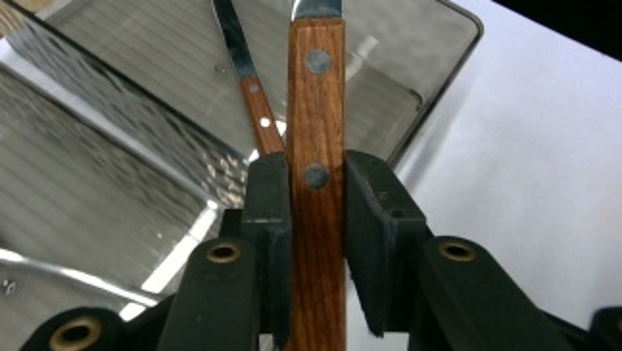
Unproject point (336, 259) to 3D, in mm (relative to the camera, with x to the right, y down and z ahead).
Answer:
(5, 18, 91)

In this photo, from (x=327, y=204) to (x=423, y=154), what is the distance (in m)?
0.207

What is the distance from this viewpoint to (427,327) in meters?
0.069

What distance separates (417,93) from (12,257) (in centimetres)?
27.3

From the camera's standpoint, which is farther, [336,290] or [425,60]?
[425,60]

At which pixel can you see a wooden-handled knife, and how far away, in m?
[244,71], 0.280 m

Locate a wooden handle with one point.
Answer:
(315,110)

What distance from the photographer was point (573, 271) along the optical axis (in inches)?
10.55

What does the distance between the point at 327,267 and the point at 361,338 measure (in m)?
0.157

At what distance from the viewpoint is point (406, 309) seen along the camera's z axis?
0.246 feet

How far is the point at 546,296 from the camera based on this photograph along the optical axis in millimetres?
258

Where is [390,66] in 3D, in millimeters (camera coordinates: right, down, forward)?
(56, -78, 298)

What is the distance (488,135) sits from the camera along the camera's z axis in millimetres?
300

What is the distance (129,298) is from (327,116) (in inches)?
7.15

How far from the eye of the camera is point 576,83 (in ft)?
1.092

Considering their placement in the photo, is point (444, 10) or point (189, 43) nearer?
point (444, 10)

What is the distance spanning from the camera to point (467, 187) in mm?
281

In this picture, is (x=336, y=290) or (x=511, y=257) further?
(x=511, y=257)

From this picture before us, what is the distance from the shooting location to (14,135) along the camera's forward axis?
0.790 ft
